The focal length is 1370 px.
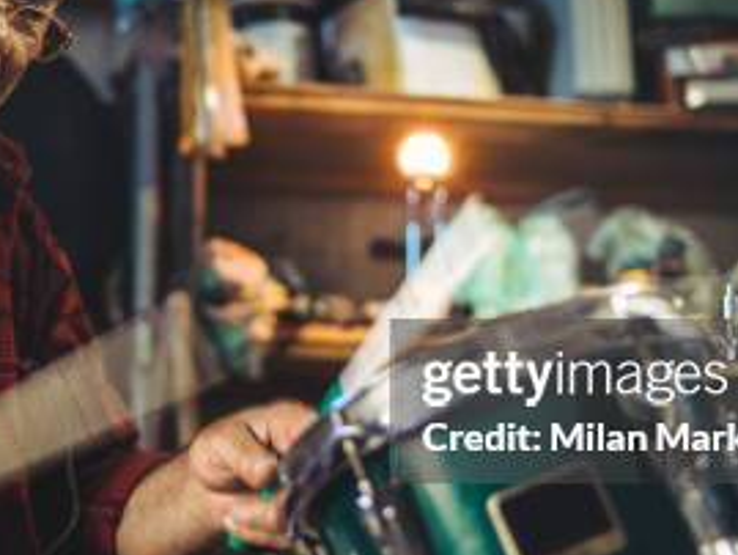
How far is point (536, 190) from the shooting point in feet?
10.5

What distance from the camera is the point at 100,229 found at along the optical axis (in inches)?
109

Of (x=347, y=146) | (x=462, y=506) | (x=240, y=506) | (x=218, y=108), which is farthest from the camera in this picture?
(x=347, y=146)

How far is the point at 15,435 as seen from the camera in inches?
69.0

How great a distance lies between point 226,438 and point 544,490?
563mm

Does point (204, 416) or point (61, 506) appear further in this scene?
point (204, 416)

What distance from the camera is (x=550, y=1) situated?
2.98 metres

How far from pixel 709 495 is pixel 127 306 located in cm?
194

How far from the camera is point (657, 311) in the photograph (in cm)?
112

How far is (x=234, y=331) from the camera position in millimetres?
2579

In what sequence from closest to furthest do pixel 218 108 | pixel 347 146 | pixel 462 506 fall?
1. pixel 462 506
2. pixel 218 108
3. pixel 347 146

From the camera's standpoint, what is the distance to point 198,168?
2528 mm

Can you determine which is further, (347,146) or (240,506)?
(347,146)

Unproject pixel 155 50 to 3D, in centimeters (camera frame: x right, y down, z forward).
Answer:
(-43, -45, 270)

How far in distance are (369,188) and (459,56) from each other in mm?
495

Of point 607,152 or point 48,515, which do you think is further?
point 607,152

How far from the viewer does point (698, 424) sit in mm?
1109

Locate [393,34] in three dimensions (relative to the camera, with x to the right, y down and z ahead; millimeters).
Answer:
(48, -483, 2730)

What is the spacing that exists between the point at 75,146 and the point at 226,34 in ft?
1.45

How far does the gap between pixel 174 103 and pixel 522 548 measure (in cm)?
179

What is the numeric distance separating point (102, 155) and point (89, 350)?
940 millimetres

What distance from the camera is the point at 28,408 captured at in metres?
1.78

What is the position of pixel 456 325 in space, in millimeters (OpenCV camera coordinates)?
(71, 39, 1144)
